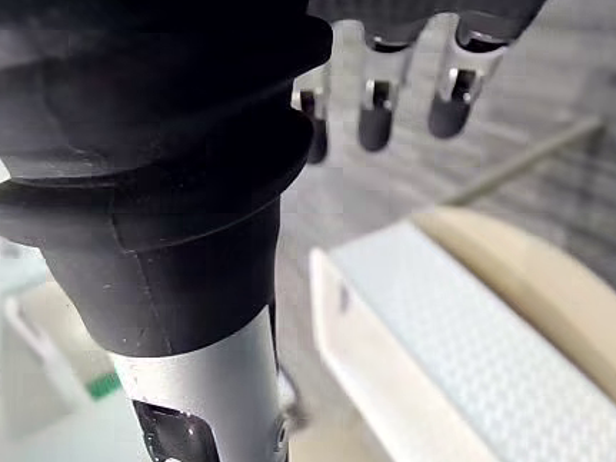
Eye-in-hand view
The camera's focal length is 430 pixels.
the point at (498, 379) depth value ... 15.9 inches.
the point at (420, 170) to the basket at pixel (486, 378) dist ... 33.8 inches.
closer to camera (the basket at pixel (486, 378) vs the point at (196, 449)) ... The point at (196, 449).
closer to camera (the point at (500, 263) vs the point at (360, 375)) ... The point at (500, 263).
the point at (535, 406) vs the point at (220, 379) depth delta ... 12.5 inches.
depth reading for the point at (420, 170) ... 47.0 inches.
distance the point at (535, 406) to the point at (360, 375) ... 12.5 inches.
